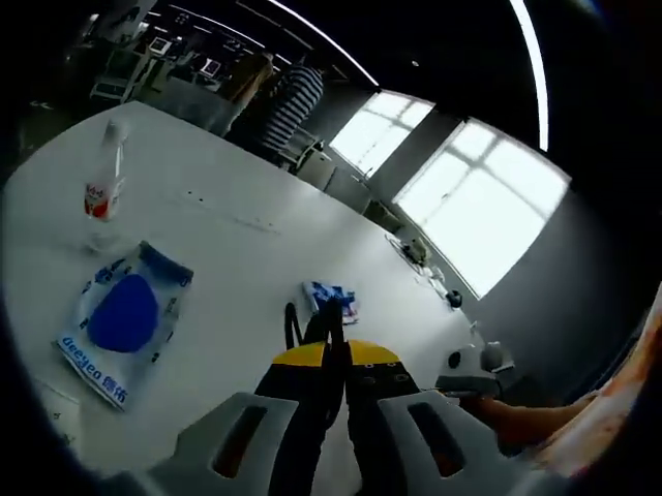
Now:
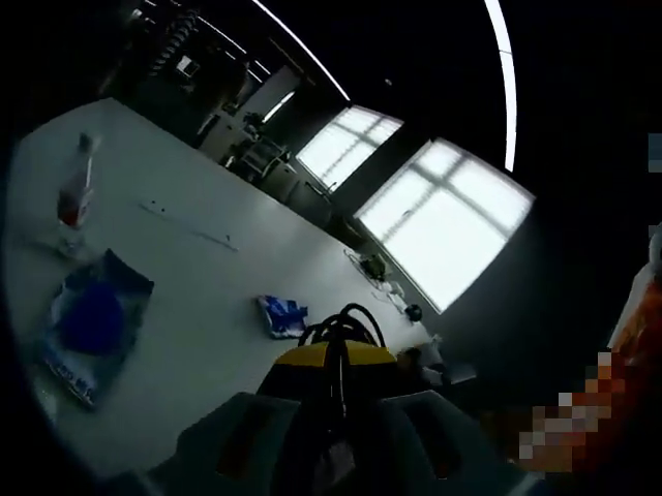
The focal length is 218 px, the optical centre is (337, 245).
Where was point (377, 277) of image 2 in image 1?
[418, 262]
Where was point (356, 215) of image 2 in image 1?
[394, 200]
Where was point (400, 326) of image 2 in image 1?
[441, 312]
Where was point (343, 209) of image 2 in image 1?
[381, 194]
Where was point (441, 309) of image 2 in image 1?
[480, 294]
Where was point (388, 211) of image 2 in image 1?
[426, 195]
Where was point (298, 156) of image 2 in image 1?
[332, 144]
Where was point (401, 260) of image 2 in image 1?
[440, 245]
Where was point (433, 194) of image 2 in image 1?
[470, 176]
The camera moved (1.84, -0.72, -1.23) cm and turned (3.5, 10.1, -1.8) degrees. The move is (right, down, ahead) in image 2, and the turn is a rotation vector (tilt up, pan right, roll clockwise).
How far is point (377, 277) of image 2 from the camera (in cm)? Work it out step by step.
In image 1: (418, 262)
Lens distortion: small
Without the rotation = (418, 262) rotated by (-3.5, -10.1, 1.8) degrees = (376, 276)
Shift in x = 376 - 377 = -1 px, too small to triangulate
Estimated depth: about 163.5 cm
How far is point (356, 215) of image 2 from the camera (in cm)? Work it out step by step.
In image 1: (394, 200)
Lens distortion: small
Without the rotation = (394, 200) rotated by (-3.5, -10.1, 1.8) degrees = (355, 216)
Shift in x = 355 - 356 = -1 px, too small to triangulate
Estimated depth: about 303.8 cm
